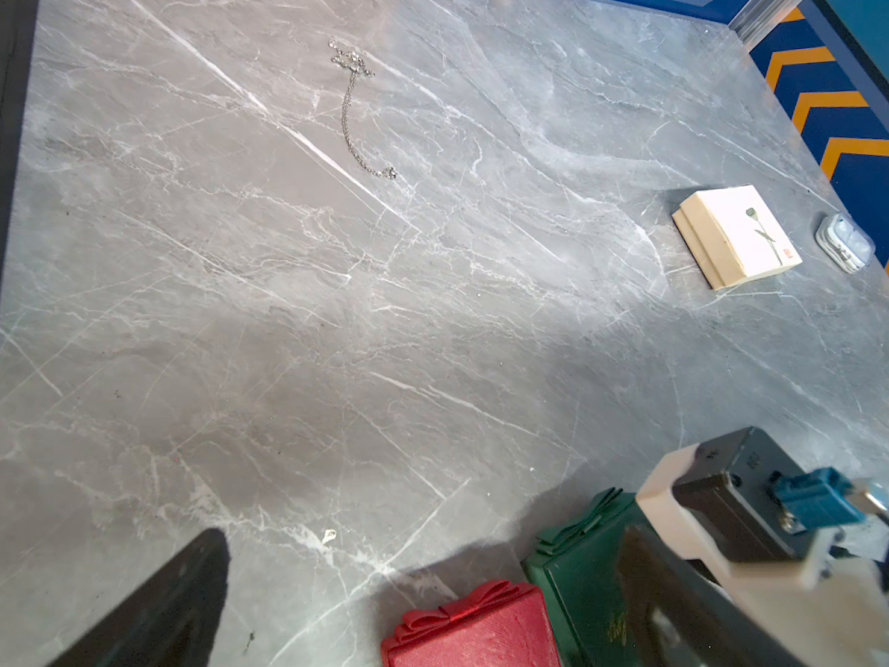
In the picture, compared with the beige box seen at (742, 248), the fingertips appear lower.
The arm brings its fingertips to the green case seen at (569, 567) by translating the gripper 7.8 centimetres to the right, 12.7 centimetres down and 7.8 centimetres forward.
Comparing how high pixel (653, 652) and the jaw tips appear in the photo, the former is lower.
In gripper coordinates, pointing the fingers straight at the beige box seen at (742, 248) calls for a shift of 29.0 centimetres to the right and 2.7 centimetres down.
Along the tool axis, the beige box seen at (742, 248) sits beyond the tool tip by 29.6 centimetres.
